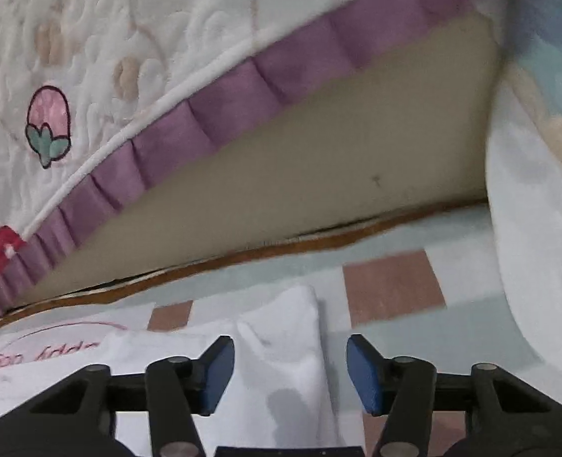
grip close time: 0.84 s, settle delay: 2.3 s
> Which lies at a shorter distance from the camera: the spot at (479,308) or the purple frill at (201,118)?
The spot at (479,308)
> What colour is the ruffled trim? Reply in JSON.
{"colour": "purple"}
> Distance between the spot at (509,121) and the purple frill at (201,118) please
238 millimeters
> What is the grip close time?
0.84 s
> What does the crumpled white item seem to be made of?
It seems to be made of soft fabric.
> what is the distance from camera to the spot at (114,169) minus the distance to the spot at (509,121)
49 millimeters
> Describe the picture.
Black gripper fingers are at the bottom edge, in front of a crumpled white cloth, with a patterned surface and a quilted fabric with ruffled edging behind it.
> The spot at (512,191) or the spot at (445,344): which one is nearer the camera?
The spot at (445,344)
